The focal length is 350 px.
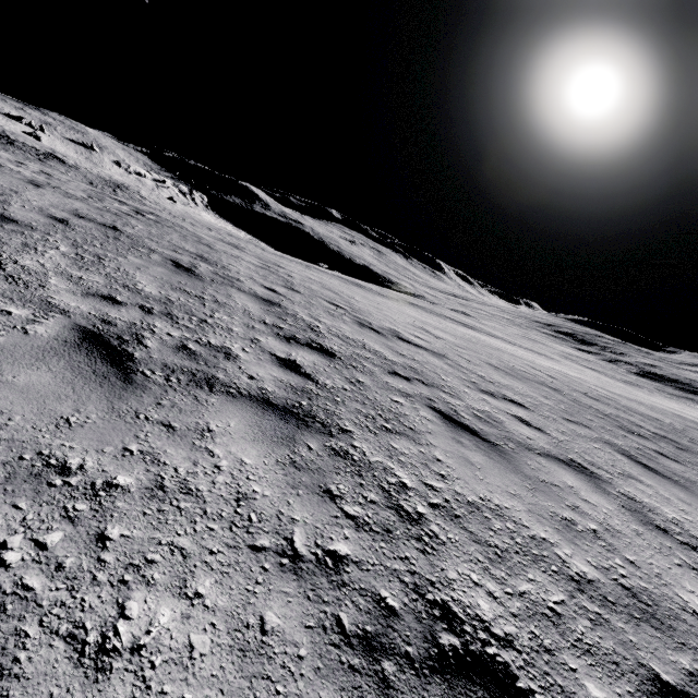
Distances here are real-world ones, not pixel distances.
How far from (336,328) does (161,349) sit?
384 centimetres

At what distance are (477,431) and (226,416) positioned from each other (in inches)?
130

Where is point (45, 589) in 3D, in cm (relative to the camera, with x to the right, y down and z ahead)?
(-121, 96, 139)

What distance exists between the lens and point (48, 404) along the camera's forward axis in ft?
7.53

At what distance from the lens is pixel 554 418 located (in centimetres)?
689

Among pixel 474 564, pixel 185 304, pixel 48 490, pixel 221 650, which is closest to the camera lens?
pixel 221 650

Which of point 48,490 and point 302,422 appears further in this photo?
point 302,422

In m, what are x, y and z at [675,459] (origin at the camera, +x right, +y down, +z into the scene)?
(6.91, 2.34, 7.39)

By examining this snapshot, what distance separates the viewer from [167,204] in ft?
188

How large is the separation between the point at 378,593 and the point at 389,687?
42cm

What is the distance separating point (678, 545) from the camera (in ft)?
12.4

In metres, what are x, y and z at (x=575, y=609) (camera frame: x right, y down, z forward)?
(1.53, 1.76, 2.36)

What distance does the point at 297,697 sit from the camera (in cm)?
138

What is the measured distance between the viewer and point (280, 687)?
139 cm

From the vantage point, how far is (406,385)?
5320 millimetres

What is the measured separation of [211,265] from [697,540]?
360 inches

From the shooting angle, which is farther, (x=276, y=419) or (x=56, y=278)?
(x=56, y=278)

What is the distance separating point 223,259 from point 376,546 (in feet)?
28.4

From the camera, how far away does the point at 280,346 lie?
4891mm

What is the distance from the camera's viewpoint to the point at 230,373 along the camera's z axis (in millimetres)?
3615

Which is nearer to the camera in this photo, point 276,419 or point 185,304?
point 276,419

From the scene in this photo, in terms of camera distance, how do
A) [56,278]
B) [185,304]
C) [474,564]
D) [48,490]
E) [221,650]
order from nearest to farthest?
1. [221,650]
2. [48,490]
3. [474,564]
4. [56,278]
5. [185,304]

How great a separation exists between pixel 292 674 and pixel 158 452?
1468 mm
